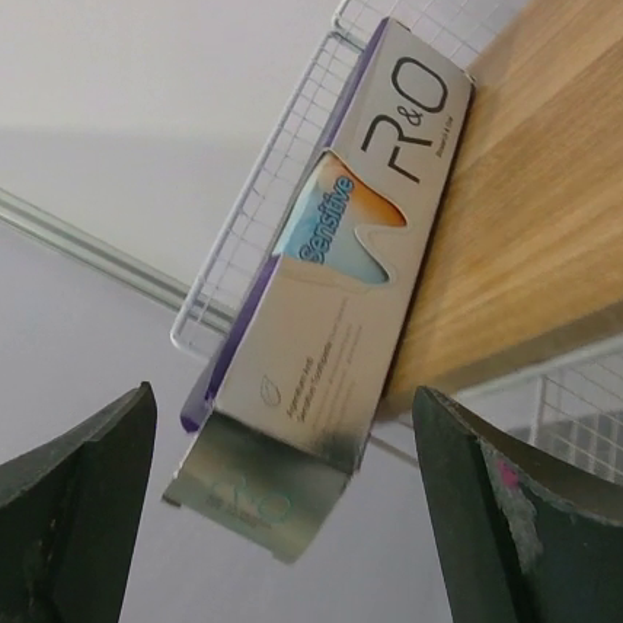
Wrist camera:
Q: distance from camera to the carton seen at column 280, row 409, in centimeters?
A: Close to 16.5 cm.
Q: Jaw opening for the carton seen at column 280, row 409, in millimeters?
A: Probably around 49 mm.
